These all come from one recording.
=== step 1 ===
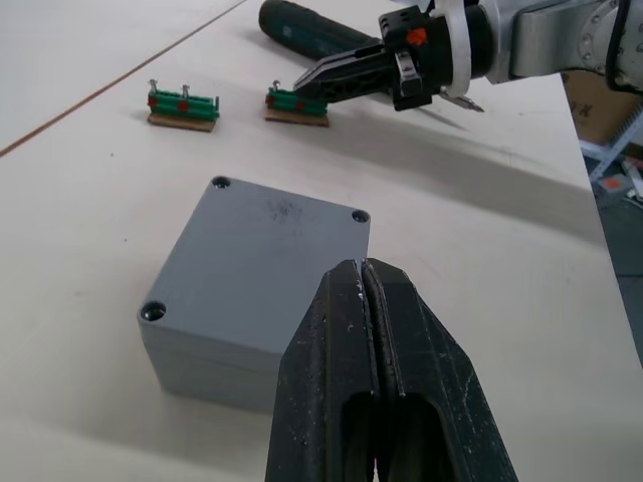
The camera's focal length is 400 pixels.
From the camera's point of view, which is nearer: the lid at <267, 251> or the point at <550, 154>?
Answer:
the lid at <267, 251>
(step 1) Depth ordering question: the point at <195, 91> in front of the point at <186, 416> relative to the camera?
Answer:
no
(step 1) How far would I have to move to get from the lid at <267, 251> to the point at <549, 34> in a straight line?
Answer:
about 24.6 cm
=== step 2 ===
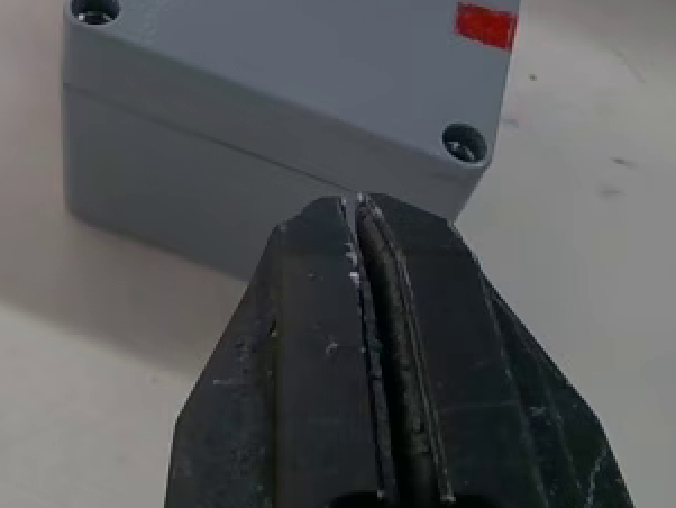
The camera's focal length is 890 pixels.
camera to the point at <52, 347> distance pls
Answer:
about 16.2 cm
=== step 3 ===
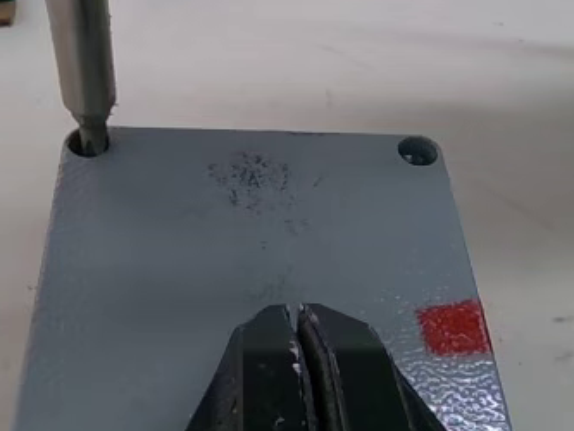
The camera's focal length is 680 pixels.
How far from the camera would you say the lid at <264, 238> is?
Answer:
about 11.7 cm
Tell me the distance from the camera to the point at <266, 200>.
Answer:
about 12.2 cm
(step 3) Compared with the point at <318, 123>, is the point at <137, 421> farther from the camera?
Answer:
no
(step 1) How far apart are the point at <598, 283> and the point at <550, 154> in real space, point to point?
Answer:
about 15.2 cm
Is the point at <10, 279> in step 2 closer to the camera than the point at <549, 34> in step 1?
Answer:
yes
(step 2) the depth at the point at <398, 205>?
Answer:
about 8.7 cm
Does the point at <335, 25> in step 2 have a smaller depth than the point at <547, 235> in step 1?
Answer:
yes
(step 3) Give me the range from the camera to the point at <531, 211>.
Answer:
about 20.2 cm
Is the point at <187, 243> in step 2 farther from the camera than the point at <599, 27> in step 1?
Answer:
no
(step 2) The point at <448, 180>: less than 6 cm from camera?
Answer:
no
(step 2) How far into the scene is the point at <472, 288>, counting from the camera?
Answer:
about 7.5 cm
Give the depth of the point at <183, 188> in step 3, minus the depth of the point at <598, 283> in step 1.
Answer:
-13.6 cm
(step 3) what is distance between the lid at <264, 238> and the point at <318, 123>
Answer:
about 10.3 cm
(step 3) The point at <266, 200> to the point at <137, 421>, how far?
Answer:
about 4.6 cm
